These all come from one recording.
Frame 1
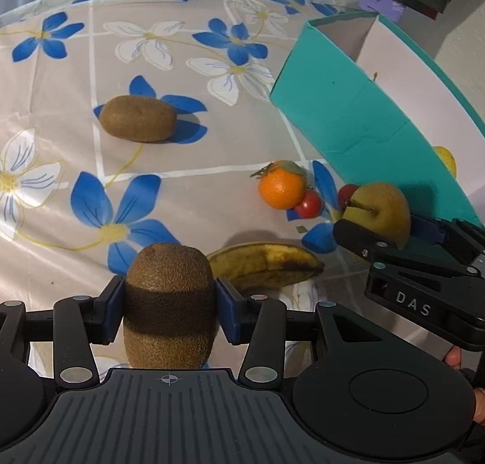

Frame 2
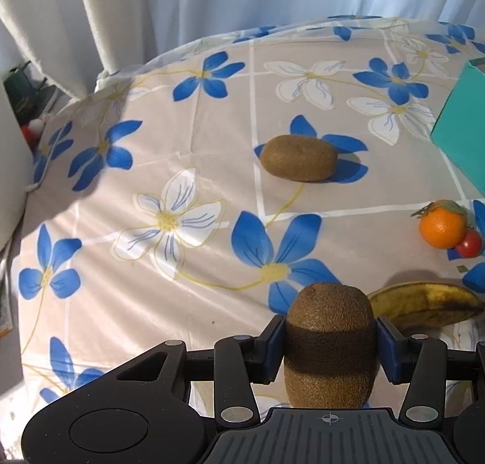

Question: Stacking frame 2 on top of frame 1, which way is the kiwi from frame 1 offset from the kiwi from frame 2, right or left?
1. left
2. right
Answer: 1. left

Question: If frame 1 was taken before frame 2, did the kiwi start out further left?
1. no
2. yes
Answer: 2. yes

